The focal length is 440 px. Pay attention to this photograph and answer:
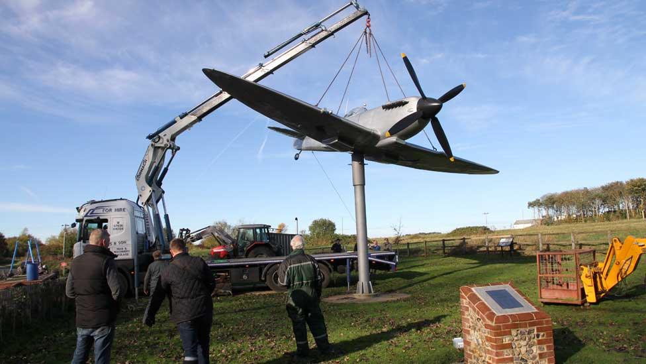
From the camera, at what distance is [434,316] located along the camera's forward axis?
9695 mm

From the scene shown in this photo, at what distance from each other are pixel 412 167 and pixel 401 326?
11.5 metres

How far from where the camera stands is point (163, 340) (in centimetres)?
883

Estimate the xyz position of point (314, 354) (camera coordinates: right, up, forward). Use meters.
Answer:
(-0.14, -2.75, 7.08)

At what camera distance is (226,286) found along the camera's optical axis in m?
16.0

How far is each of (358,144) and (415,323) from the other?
6.73 m

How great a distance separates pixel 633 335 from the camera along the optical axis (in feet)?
24.1

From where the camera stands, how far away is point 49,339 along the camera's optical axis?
31.4ft

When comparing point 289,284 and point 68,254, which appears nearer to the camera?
point 289,284

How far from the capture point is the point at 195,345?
17.7ft

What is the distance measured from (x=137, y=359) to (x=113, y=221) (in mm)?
8844

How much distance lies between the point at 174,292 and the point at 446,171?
17655mm

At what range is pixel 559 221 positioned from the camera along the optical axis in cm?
7881

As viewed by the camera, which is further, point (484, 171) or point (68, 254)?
point (68, 254)

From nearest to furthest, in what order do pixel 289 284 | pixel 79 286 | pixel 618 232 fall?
pixel 79 286 < pixel 289 284 < pixel 618 232

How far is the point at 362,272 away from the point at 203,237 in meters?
9.23

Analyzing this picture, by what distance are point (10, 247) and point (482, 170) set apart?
195 ft

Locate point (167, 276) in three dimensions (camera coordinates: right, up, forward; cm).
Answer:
(-193, -117, 548)

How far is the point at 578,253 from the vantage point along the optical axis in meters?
9.98

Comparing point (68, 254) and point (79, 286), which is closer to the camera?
point (79, 286)

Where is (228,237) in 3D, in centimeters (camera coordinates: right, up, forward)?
(-441, -257, 2072)

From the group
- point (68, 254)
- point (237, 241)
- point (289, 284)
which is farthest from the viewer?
point (68, 254)

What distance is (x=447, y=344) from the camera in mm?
7238
